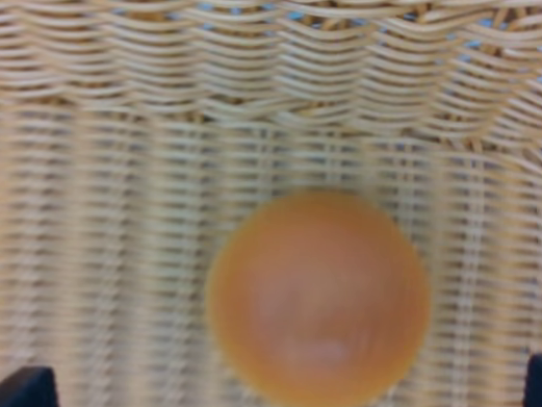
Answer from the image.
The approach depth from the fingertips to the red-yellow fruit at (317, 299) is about 5.4 cm.
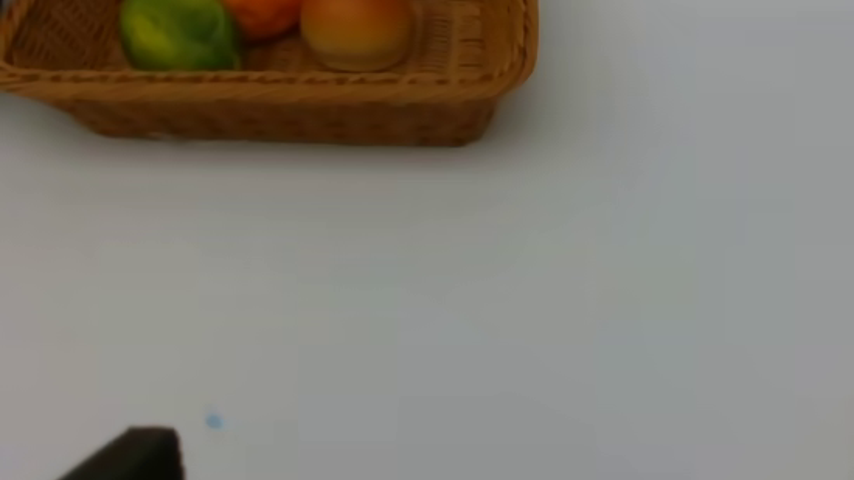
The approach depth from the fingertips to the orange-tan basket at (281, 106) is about 39.5 cm.
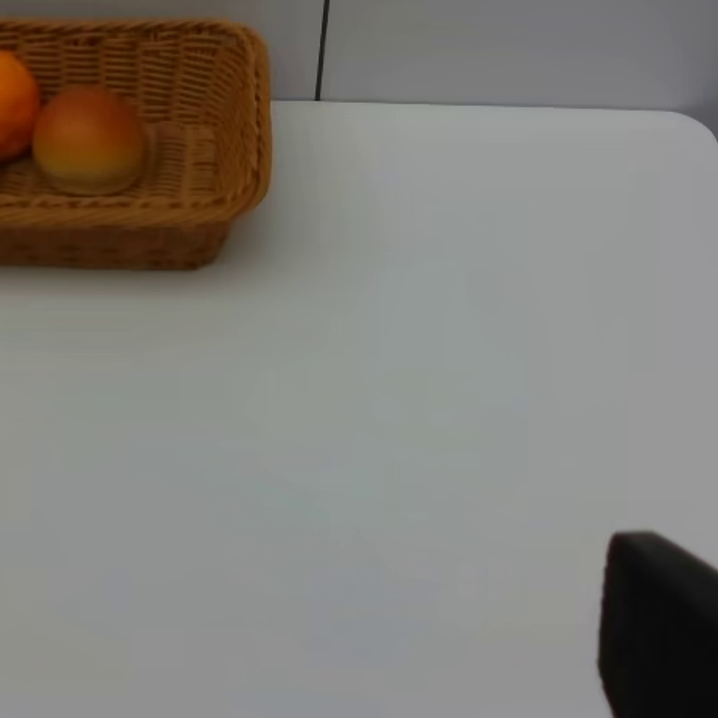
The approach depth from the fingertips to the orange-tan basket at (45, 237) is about 40.1 cm.
